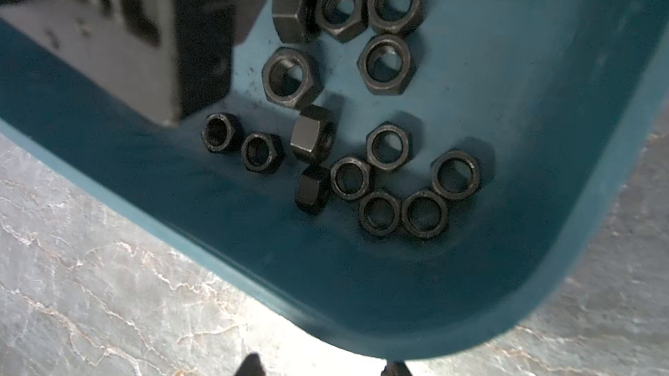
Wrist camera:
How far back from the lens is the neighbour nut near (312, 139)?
14.0 cm
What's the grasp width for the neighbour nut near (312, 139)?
1.8 cm
